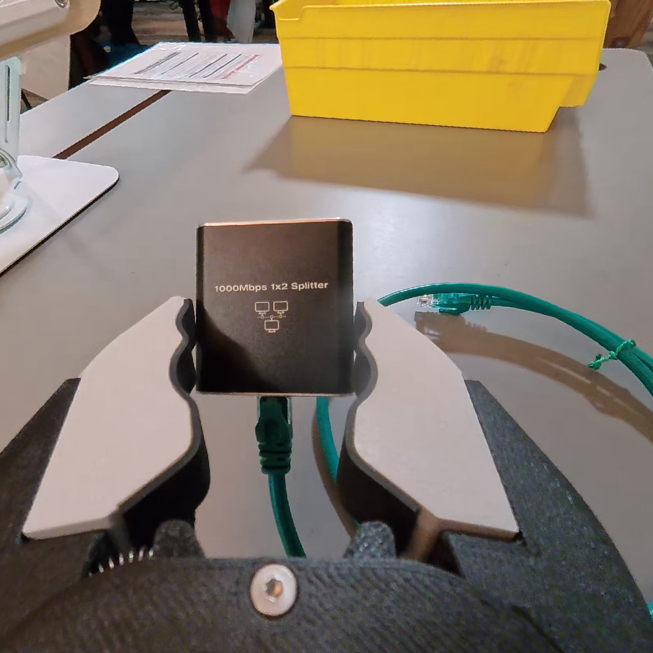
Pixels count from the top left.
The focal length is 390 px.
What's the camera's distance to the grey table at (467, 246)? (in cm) 29.1 centimeters
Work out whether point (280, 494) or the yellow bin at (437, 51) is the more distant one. the yellow bin at (437, 51)
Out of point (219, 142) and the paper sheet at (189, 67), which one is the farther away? the paper sheet at (189, 67)
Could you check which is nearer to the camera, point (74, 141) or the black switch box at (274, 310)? the black switch box at (274, 310)
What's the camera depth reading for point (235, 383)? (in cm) 12.1 centimeters
